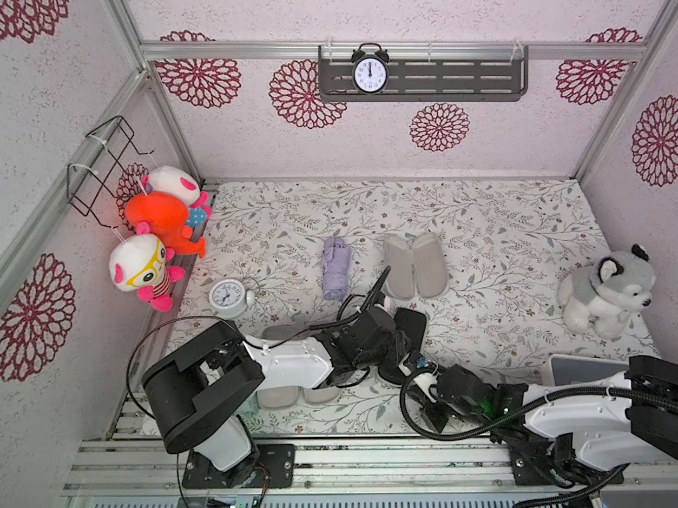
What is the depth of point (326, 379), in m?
0.637
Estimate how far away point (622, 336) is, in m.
0.922
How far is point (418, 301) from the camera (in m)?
0.984
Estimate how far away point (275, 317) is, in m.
0.957
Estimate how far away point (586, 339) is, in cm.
92.2
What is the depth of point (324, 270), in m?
0.996
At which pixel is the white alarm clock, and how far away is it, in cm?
(228, 297), 94.6 cm
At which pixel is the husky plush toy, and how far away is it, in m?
(598, 299), 0.860 m
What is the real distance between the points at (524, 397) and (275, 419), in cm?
48.8
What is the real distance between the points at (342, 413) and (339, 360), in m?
0.242
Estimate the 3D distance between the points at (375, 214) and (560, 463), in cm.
71.9
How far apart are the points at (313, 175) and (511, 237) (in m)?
0.625
